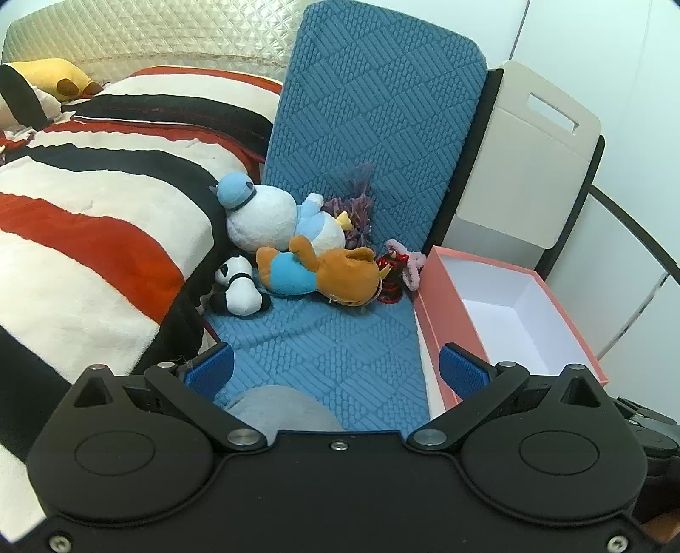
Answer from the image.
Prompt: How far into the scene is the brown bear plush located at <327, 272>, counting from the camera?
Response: About 52.3 cm.

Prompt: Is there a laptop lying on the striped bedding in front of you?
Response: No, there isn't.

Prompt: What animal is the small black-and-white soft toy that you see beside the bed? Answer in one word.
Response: Panda

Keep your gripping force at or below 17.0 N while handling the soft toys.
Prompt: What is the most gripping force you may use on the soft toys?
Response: I may use at most 17.0 N of gripping force.

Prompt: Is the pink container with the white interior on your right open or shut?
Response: Open

